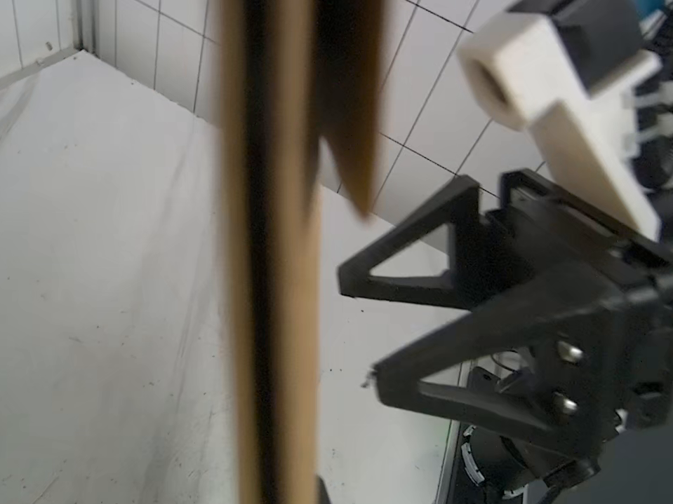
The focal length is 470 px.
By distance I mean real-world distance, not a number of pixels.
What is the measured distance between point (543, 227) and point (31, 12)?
72.9 centimetres

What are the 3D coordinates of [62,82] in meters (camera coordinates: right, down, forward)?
(-0.401, -0.233, 0.635)

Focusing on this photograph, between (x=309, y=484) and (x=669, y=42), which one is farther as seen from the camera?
(x=669, y=42)

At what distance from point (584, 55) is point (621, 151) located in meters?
0.04

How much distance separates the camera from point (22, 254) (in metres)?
0.46

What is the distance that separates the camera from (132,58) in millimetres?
724

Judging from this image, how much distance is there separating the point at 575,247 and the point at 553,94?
0.05 metres

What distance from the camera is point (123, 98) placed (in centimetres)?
66.1

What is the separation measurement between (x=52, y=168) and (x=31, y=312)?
0.20m

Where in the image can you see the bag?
[273,244]

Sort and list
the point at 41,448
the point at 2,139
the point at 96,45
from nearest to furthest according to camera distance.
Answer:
the point at 41,448
the point at 2,139
the point at 96,45

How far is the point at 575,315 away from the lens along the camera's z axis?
0.16 m

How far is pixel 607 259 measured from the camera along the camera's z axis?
0.17 meters

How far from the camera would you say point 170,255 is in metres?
0.53

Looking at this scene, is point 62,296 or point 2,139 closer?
point 62,296

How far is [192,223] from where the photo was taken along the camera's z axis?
22.31 inches

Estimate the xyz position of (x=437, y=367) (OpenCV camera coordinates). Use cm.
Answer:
(3.3, 3.6, 16.8)

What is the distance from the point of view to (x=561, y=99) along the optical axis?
0.520 feet
